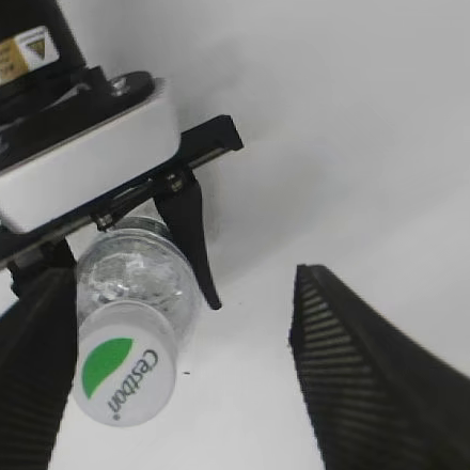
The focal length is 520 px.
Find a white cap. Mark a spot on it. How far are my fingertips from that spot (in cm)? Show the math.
Where the fingertips would meet: pixel (187, 305), depth ~ 12.1 cm
White cap: pixel (124, 381), depth ~ 14.9 cm
Ahead = object depth - fingertip depth = 14.9 - 12.1 = 2.8 cm
Right of the fingertips ~ -1.8 cm
Down from the fingertips ~ 2.7 cm
Distance = sqrt(ahead**2 + right**2 + down**2) = sqrt(2.8**2 + (-1.8)**2 + 2.7**2) = 4.3 cm
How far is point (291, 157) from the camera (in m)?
0.326
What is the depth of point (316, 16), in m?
0.326
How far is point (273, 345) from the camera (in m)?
0.325
